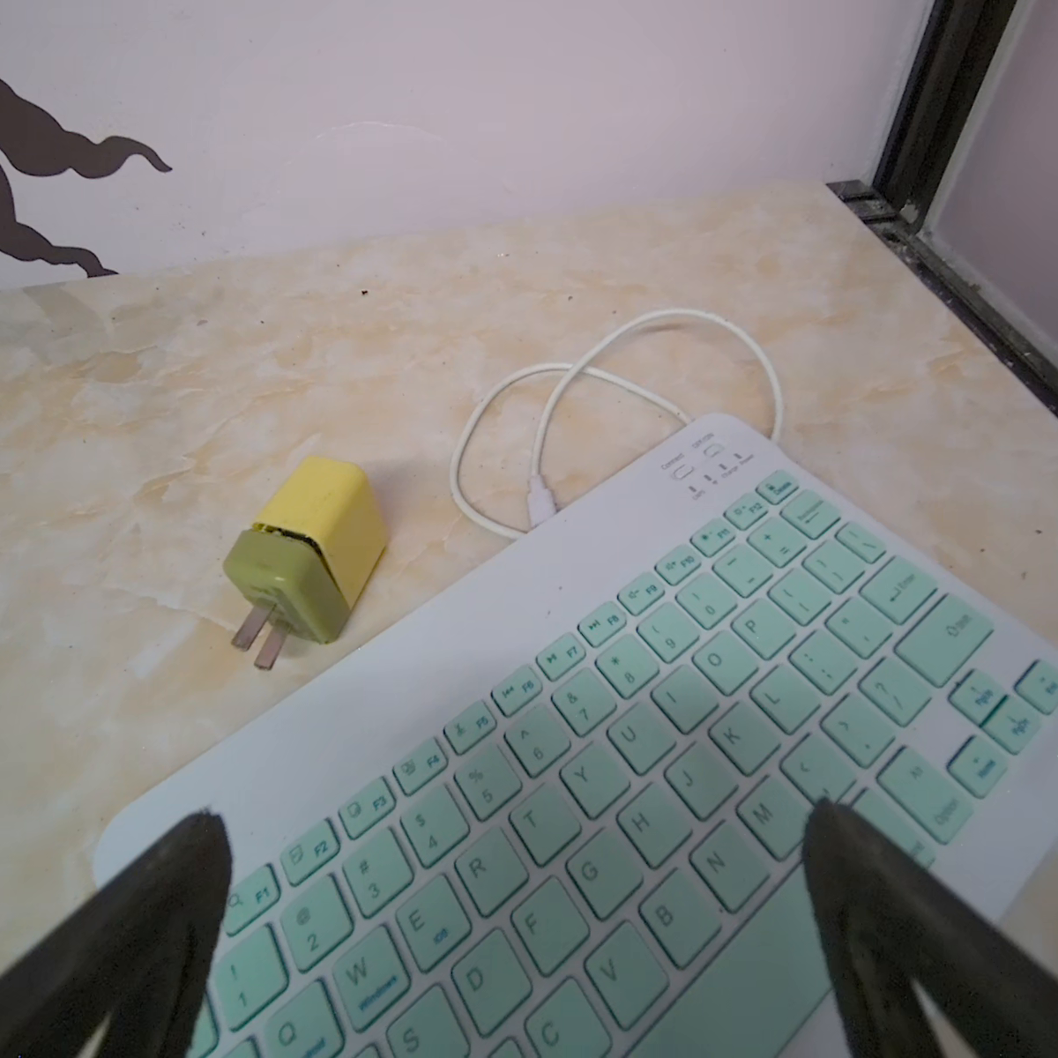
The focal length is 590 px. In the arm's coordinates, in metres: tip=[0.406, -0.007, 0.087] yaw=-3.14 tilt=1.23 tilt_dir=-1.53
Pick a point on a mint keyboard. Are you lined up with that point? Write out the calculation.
Mint keyboard: pixel (696, 697)
Where the gripper would land if lowered vertically: (543, 944)
Offset right in the picture ≈ 0.048 m
Offset up in the picture ≈ 0.058 m
Picture right, in the arm's axes = (cos(yaw), sin(yaw)) = (cos(-3.14), sin(-3.14)) = (-1.000, -0.002)
Picture up, in the arm's axes = (-sin(yaw), cos(yaw)) = (0.002, -1.000)
Move = offset right × picture right + offset up × picture up = 0.048 × (-1.000, -0.002) + 0.058 × (0.002, -1.000) = (-0.048, -0.058) m
Goal = tip + move = (0.406, -0.007) + (-0.048, -0.058) = (0.358, -0.065) m
Length of the move = √((-0.048)² + (-0.058)²) = 0.075 m
Lined up (within 0.02 m)? 0.075 ≥ 0.02, so no
